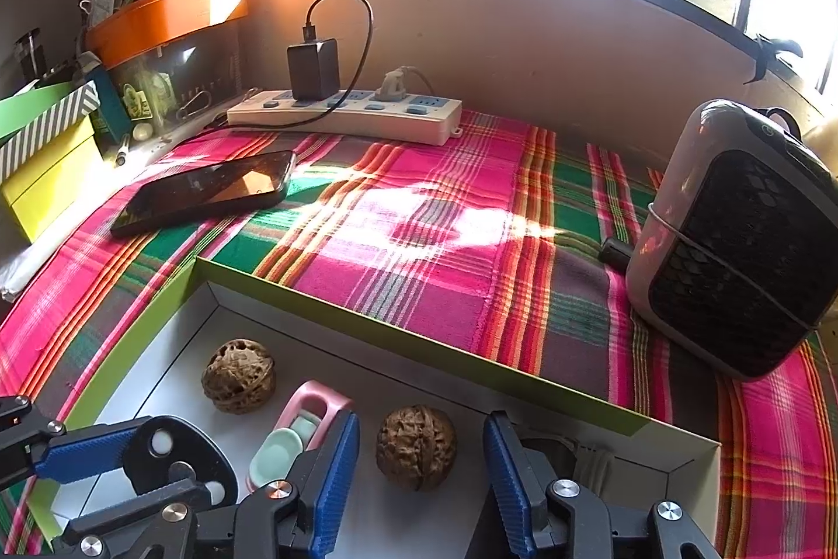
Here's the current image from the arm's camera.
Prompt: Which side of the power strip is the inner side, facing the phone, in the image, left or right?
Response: Left.

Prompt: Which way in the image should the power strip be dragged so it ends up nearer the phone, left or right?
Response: Left.

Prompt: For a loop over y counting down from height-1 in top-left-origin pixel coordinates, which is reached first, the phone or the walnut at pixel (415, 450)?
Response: The walnut.

